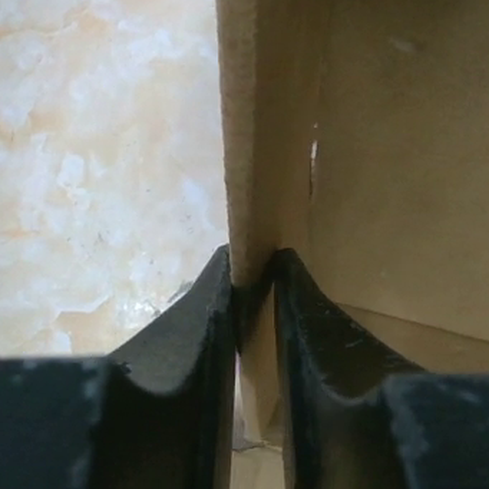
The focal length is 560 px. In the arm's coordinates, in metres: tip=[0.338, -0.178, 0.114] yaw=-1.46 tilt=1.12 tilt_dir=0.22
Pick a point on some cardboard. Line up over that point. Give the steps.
Cardboard: pixel (463, 32)
Where the gripper would land: (263, 263)
Gap right in the image ≈ 0.059 m
Gap up in the image ≈ 0.070 m
Image right, in the arm's axes = (cos(yaw), sin(yaw)) = (cos(-1.46), sin(-1.46)) = (0.111, -0.994)
Image up, in the arm's axes = (-sin(yaw), cos(yaw)) = (0.994, 0.111)
Move = gap right × image right + gap up × image up = 0.059 × (0.111, -0.994) + 0.070 × (0.994, 0.111) = (0.076, -0.051) m
Goal = tip + move = (0.338, -0.178) + (0.076, -0.051) = (0.414, -0.229) m
Distance to move = √(0.076² + (-0.051)²) = 0.092 m
Lined up before the move (within 0.02 m)? 0.092 ≥ 0.02, so no
